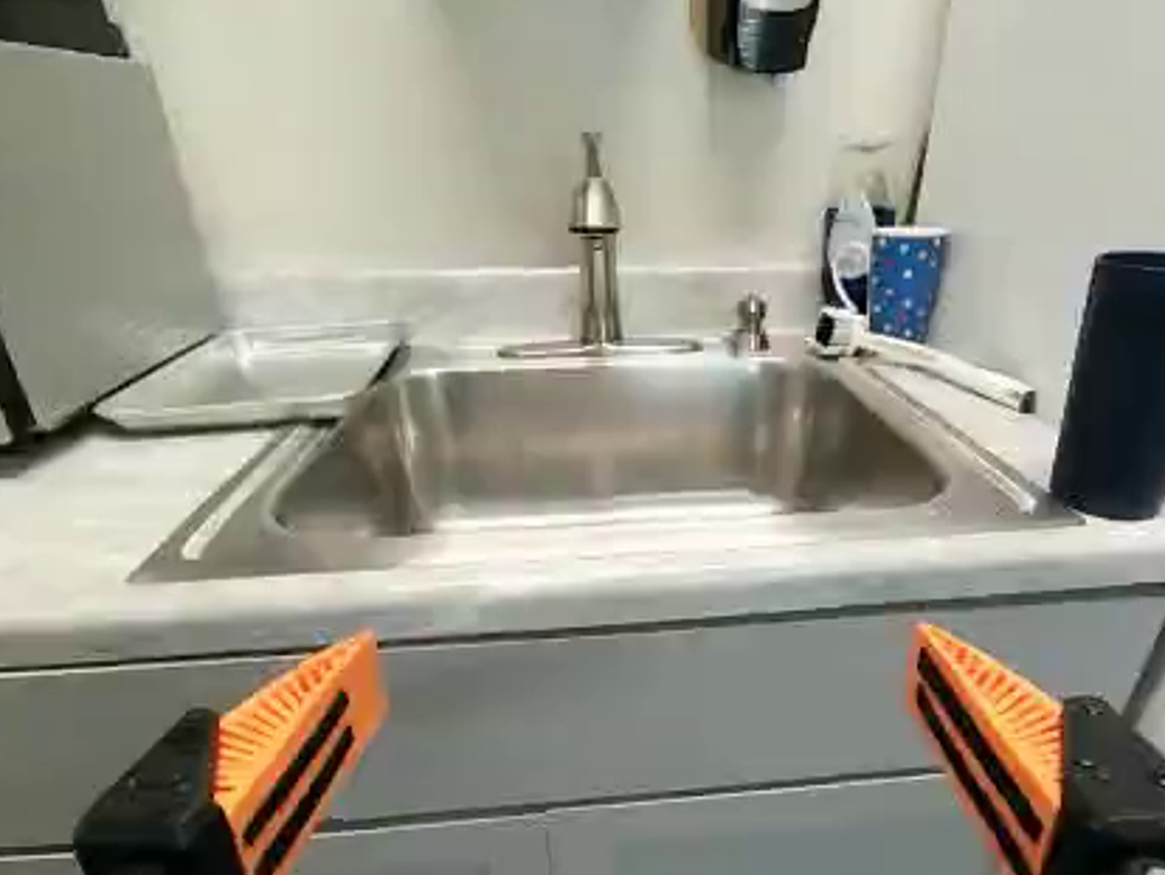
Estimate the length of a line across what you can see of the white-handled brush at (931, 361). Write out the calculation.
True size ≈ 25.3 cm
Opposite edges: (817, 329), (1031, 389)
Size in pixels = √((1031 − 817)² + (389 − 329)²) = 222 px
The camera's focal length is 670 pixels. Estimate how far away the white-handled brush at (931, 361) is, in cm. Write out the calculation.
Distance = focal length × true size ÷ size in pixels = 670 × 25.3 ÷ 222 = 76.4 cm
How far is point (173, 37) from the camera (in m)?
0.766
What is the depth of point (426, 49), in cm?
79.8
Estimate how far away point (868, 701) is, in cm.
48.4
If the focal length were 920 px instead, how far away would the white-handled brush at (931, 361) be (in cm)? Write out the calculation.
Distance = focal length × true size ÷ size in pixels = 920 × 25.3 ÷ 222 = 104.8 cm
